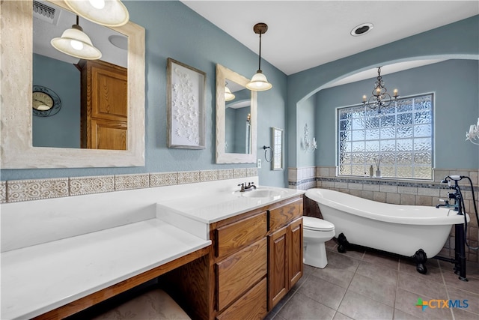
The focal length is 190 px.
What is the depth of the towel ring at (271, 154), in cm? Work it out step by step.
Endpoints: (265, 145), (269, 162)
True span ≈ 22.2 cm
Apparent span = √((269 - 265)² + (162 - 145)²) = 17 px
Distance from the camera = focal length × true span / apparent span = 190 × 22.2 / 17 = 248.1 cm
